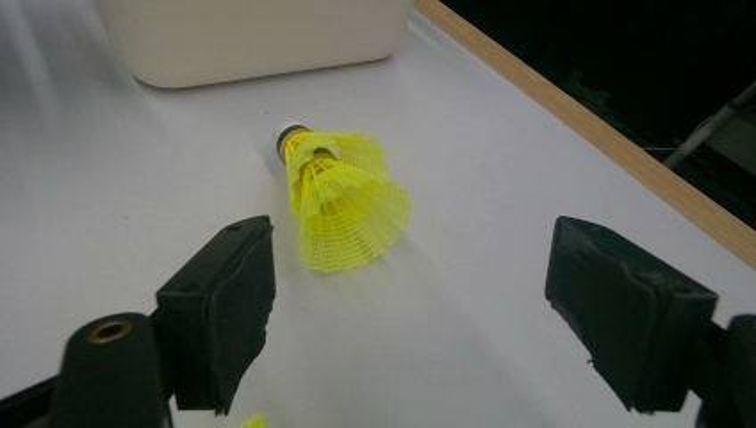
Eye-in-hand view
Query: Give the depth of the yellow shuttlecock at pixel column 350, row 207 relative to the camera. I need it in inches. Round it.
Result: 9 inches
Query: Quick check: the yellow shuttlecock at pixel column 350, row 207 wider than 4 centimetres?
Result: yes
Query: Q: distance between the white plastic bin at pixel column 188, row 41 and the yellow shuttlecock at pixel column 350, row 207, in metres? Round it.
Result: 0.16 metres
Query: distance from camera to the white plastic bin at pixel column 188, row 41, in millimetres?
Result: 257 millimetres
